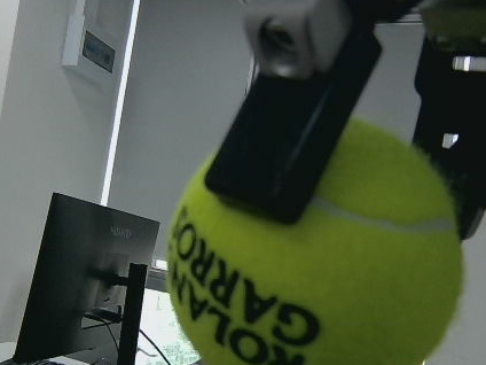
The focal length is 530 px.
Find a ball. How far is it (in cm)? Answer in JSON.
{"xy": [315, 311], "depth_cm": 9.5}
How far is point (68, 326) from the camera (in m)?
1.058
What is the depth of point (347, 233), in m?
0.098
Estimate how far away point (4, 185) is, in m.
2.174
